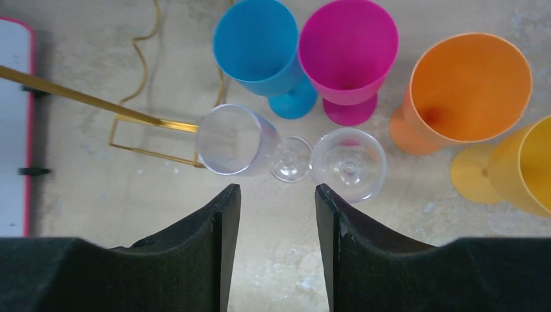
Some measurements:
tool tip to the pink cup: 20 cm.
